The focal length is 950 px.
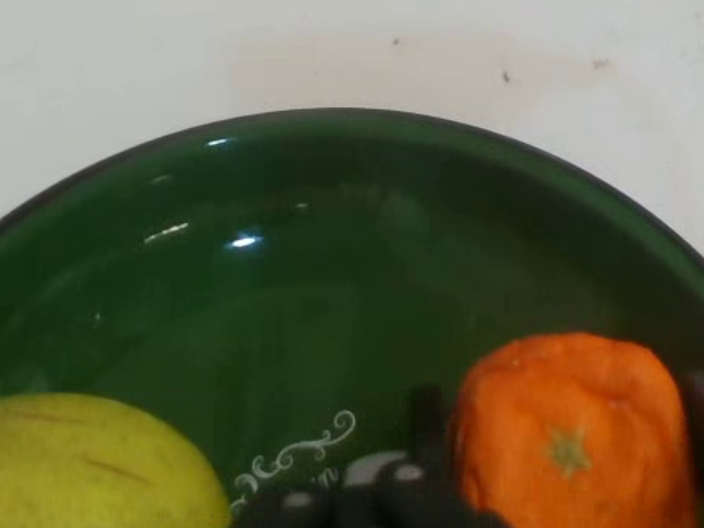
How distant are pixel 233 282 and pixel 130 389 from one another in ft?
0.122

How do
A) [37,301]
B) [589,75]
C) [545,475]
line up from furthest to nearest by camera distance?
1. [589,75]
2. [37,301]
3. [545,475]

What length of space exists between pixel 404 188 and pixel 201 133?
54mm

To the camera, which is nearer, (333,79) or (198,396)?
(198,396)

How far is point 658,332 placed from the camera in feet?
0.754

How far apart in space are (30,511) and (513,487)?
84mm

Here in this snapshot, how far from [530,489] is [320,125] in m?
0.111

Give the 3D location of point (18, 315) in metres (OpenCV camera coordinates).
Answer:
(-0.078, 0.012, 0.231)

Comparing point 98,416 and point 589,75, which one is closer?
point 98,416

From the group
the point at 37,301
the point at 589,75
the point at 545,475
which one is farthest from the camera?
the point at 589,75

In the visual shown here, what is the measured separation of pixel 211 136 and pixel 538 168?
0.083 meters

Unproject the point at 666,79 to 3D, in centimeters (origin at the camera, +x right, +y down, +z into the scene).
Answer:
(9.5, -5.6, 28.6)

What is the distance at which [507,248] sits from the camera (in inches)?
9.80

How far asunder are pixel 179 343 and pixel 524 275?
0.091 metres

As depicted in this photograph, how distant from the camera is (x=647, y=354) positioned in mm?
194

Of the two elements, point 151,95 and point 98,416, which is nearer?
point 98,416

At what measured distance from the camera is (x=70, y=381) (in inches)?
9.38

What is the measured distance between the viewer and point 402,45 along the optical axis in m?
0.296

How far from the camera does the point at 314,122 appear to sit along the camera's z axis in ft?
0.807

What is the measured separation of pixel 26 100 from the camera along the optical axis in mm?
291

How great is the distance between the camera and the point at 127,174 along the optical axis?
23.8 centimetres

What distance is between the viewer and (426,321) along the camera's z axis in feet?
0.815

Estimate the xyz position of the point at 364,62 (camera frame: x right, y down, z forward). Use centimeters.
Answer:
(0.4, -6.2, 29.4)
